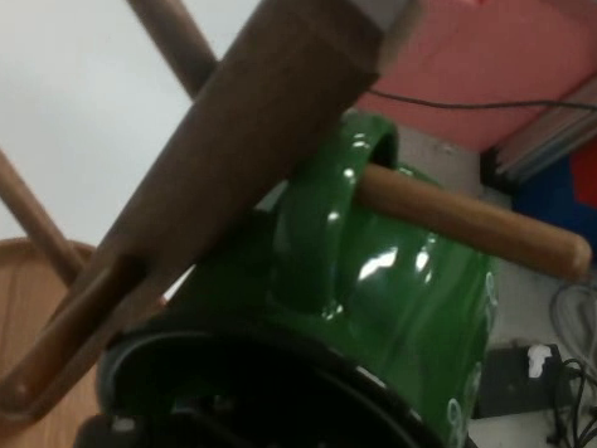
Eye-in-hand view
1. In this picture, how far from the camera is the peg at (469, 225)?
0.143 meters
2. Depth of point (255, 207) from the viewer?
0.170 meters
3. I'm checking: point (227, 27) further than 0.2 meters from the camera? (Y/N)
Y
4. Which is the more faraway one, the green mug at (380, 282) or point (204, 10)?
point (204, 10)
